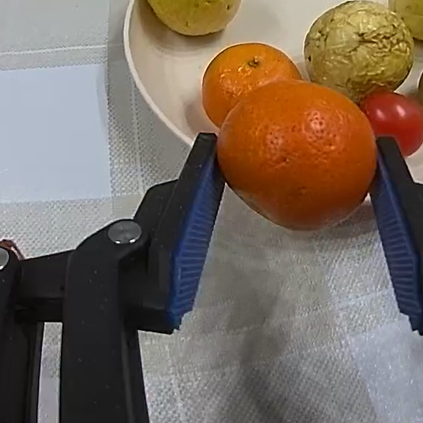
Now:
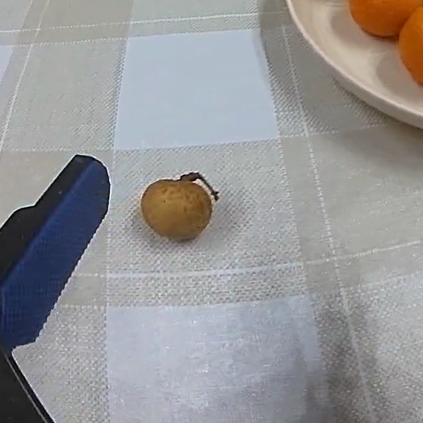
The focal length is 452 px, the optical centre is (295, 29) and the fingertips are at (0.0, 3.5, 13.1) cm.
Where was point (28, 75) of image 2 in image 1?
out of view
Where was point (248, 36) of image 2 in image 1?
[93, 72]
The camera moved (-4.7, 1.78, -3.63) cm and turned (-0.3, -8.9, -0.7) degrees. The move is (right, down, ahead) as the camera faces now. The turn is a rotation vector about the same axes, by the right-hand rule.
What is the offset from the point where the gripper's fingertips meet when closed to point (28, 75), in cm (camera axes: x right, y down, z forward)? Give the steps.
Same point in image 1: out of view, so can't triangulate
Estimated depth ≈ 25.3 cm
Right of the camera ≈ -17.2 cm
Down from the camera ≈ 2.9 cm
Offset = (right, down, depth) - fingertips = (-17.2, 2.9, 25.3) - (0.0, 3.5, 13.1) = (-17.2, -0.6, 12.2) cm
Between the fingers? no
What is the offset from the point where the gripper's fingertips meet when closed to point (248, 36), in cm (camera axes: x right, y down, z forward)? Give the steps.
Same point in image 1: (93, 72)
Lens distortion: too large to triangulate
Estimated depth ≈ 29.4 cm
Right of the camera = (x - centre x) · depth / focal length = (248 - 295) · 29.4 / 452 = -3.1 cm
Down from the camera = (y - centre y) · depth / focal length = (36 - 29) · 29.4 / 452 = 0.5 cm
Offset = (right, down, depth) - fingertips = (-3.1, 0.5, 29.4) - (0.0, 3.5, 13.1) = (-3.1, -3.0, 16.3) cm
Between the fingers? no
